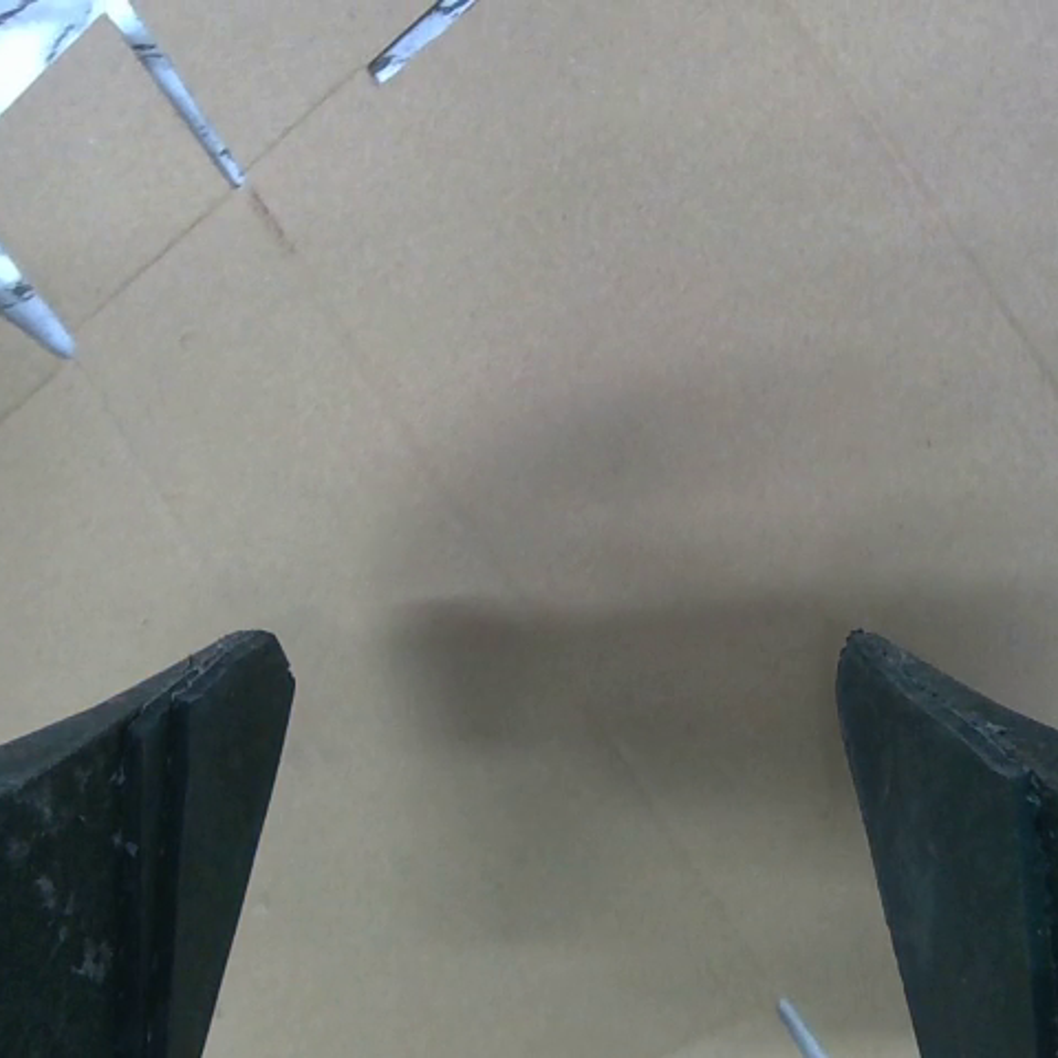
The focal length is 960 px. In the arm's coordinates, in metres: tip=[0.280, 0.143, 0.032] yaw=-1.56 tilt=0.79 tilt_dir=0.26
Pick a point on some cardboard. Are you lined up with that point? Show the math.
Cardboard: at (719, 331)
Where the gripper would land, going straight down: (595, 627)
Gap right in the image ≈ 0.023 m
Gap up in the image ≈ 0.052 m
Image right, in the arm's axes = (cos(yaw), sin(yaw)) = (cos(-1.56), sin(-1.56)) = (0.011, -1.000)
Image up, in the arm's axes = (-sin(yaw), cos(yaw)) = (1.000, 0.011)
Move = gap right × image right + gap up × image up = 0.023 × (0.011, -1.000) + 0.052 × (1.000, 0.011) = (0.052, -0.022) m
Target = tip + move = (0.280, 0.143) + (0.052, -0.022) = (0.332, 0.121) m
Length of the move = √(0.052² + (-0.022)²) = 0.056 m
Lined up (within 0.02 m)? 0.056 ≥ 0.02, so no
